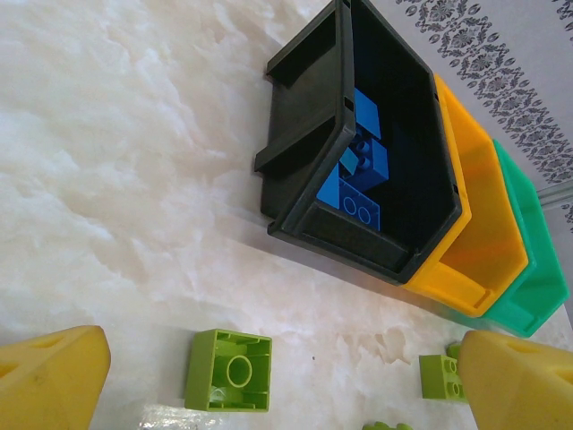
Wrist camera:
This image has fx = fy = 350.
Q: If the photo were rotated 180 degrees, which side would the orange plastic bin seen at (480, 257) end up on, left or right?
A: left
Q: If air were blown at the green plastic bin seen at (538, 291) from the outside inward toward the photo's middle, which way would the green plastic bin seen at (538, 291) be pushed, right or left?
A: left
